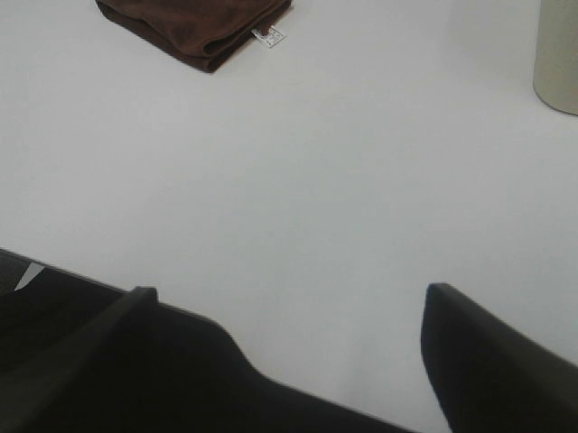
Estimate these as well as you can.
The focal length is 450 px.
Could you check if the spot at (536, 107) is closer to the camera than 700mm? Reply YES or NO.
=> YES
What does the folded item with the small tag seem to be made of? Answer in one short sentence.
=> It seems to be made of soft fabric.
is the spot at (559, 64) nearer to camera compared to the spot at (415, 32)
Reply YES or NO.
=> YES
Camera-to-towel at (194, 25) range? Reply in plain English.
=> The camera sees the towel at (194, 25) at a depth of 483mm.
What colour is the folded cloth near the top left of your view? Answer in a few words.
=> Dark brown
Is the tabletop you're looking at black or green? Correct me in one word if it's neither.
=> White
